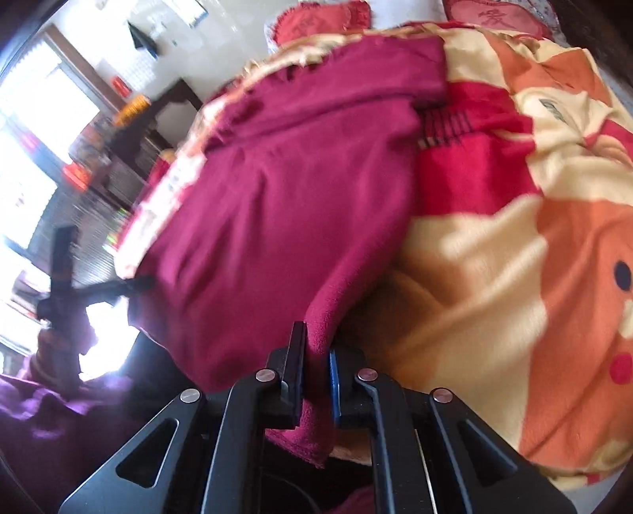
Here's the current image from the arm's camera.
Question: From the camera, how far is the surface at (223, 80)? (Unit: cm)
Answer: 127.2 cm

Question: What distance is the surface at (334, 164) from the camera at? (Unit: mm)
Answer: 209 mm

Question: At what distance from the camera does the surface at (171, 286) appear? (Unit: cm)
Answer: 23.8 cm

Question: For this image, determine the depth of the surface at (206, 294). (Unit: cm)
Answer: 20.8 cm

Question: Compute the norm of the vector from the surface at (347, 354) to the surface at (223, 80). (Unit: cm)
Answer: 192.9 cm

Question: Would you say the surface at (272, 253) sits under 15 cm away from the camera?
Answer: nope

